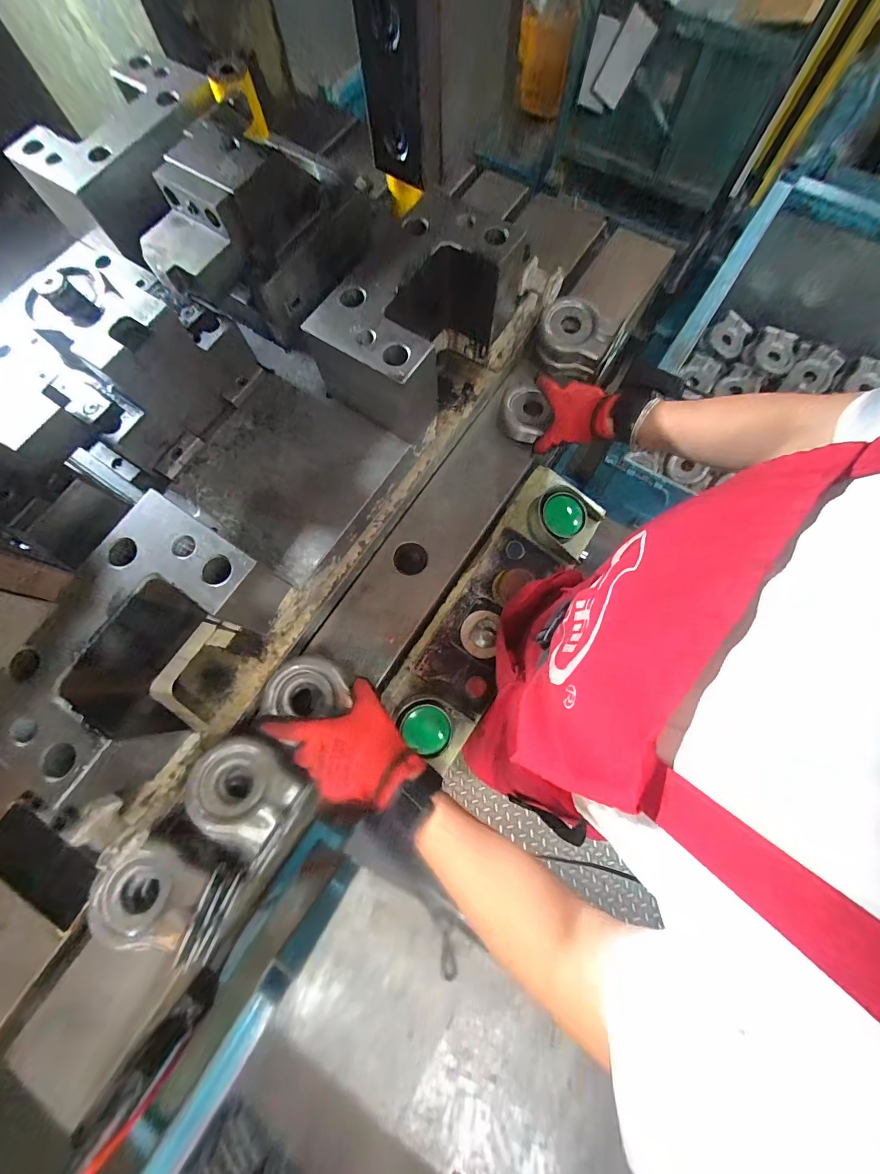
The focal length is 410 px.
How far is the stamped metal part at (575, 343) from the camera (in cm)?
66.1
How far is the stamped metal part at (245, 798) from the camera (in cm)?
47.4
